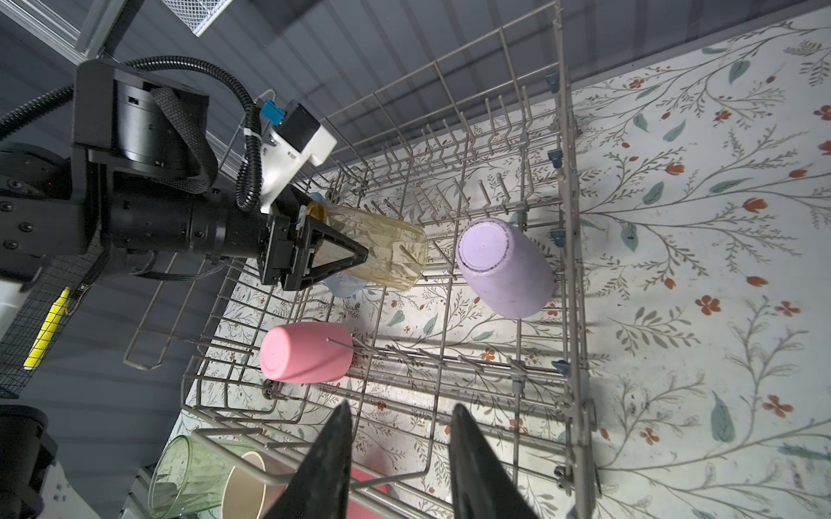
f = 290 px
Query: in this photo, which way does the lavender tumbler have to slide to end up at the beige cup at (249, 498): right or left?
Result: Left
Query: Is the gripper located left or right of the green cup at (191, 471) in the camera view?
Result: Right
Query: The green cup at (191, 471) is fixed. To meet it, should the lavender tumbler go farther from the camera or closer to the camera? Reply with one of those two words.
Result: Farther
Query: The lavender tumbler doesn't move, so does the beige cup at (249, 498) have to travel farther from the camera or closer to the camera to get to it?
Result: Closer
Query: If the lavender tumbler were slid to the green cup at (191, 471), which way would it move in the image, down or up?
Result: Down
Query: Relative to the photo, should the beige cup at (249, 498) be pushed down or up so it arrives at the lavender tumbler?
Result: Up
